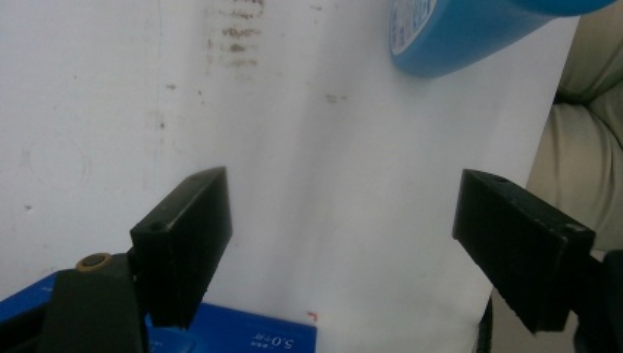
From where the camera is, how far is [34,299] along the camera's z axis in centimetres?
25.1

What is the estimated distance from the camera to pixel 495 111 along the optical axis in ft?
0.78

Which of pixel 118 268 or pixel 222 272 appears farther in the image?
pixel 222 272

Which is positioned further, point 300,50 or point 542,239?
point 300,50

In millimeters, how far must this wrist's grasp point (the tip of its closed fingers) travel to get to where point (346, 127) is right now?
142

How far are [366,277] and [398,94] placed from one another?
152mm

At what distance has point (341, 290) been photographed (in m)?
0.28

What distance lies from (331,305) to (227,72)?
212 millimetres

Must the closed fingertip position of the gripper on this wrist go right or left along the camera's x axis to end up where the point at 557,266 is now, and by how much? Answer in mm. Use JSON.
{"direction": "right", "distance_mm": 41}

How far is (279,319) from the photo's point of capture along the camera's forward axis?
0.925 feet

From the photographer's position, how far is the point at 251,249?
273mm

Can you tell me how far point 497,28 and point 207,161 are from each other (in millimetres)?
213

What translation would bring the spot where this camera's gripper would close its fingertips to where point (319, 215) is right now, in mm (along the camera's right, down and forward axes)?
(-3, 24, 149)

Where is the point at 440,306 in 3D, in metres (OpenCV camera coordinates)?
(0.111, 0.112, 0.274)

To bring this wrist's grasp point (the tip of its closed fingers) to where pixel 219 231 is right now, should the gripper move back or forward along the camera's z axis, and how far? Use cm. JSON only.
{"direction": "back", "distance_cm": 1.8}

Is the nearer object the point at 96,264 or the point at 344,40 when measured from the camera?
the point at 96,264

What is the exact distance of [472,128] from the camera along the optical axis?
0.24m

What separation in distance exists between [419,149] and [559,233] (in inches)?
7.36

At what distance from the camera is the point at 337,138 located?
0.25m

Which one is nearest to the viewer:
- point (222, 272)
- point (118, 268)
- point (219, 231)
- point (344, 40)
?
point (118, 268)

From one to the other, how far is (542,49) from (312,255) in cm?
23.3

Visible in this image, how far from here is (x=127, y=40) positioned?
0.24 m

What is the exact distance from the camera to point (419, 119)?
243 mm

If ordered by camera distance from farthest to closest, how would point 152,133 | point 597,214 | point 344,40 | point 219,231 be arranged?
point 597,214
point 152,133
point 344,40
point 219,231

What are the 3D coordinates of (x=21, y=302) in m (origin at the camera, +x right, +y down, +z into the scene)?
(-0.225, 0.097, 0.246)

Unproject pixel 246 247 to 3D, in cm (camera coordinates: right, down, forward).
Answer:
(-5.6, 6.1, 27.3)

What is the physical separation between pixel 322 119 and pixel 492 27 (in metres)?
0.14
